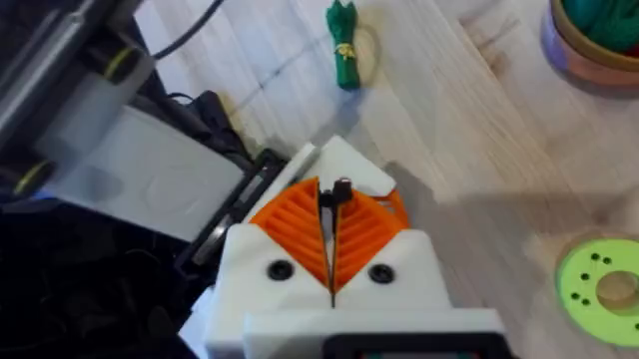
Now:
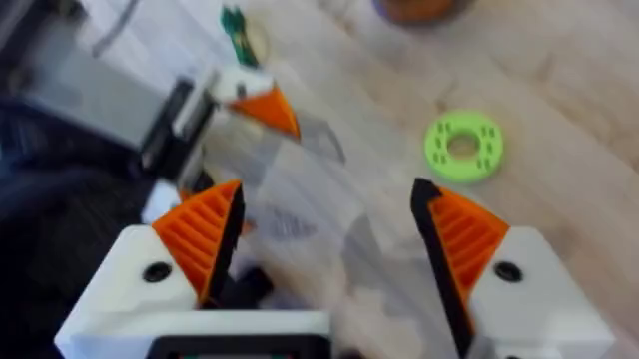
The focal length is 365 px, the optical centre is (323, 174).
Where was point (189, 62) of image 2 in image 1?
[277, 60]
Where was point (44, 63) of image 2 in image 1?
[74, 152]
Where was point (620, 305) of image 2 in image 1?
out of view
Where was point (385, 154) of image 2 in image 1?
[500, 260]
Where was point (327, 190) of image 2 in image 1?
hidden
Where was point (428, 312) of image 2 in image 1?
out of view
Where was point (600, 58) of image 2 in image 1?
out of view
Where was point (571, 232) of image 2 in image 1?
out of view
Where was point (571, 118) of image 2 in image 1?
out of view
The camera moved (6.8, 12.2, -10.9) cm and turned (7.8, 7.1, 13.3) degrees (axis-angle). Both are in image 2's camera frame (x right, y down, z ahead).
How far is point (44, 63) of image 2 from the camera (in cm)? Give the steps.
Match in image 1: (74, 152)
Lens distortion: small
With the camera's turn undone = (74, 152) rotated by (-7.8, -7.1, -13.3) degrees = (6, 272)
Shift in y = 272 - 63 = 209 px
Pixels from centre = 272 - 174 = 98 px
Depth = (focal length * move down - pixels from centre * move ahead) / shift = (365 * 12.2 - 98 * (-10.9)) / 209 = (4453 - (-1068.2)) / 209 = 5521.2 / 209 = 26.4 cm
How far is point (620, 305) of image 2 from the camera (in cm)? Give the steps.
Match in image 1: out of view, so can't triangulate
Depth by eye: about 39.2 cm
